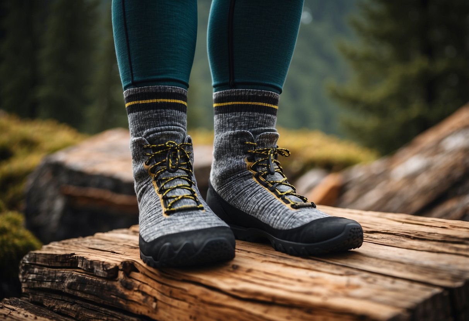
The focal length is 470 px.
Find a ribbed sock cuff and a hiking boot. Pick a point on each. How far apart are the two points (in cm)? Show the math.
Ribbed sock cuff: pixel (244, 110), depth ≈ 62.9 cm
Hiking boot: pixel (270, 200), depth ≈ 59.9 cm
Offset in the image plane ≈ 12.2 cm
Depth offset = 62.9 - 59.9 = 3.0 cm
Total distance = √(offset in the image plane² + depth offset²) = √(12.2² + 3.0²) = 12.6 cm
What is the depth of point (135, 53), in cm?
58.8
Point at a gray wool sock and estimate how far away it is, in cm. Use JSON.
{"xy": [164, 163], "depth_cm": 60.1}
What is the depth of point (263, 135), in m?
0.632
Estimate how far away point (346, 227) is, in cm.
53.6
